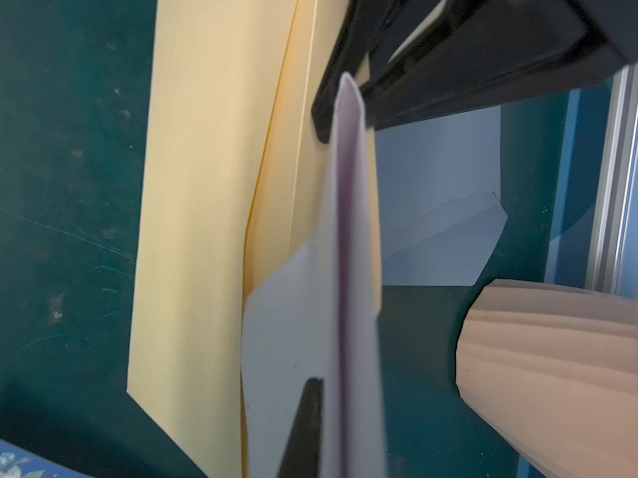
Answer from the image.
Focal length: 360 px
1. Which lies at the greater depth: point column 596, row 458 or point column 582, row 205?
Point column 582, row 205.
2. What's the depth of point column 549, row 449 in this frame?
Approximately 34.4cm.
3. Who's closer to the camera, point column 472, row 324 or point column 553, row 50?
Point column 553, row 50.
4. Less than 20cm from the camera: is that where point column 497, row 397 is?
No.
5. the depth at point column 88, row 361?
Approximately 21.4cm.
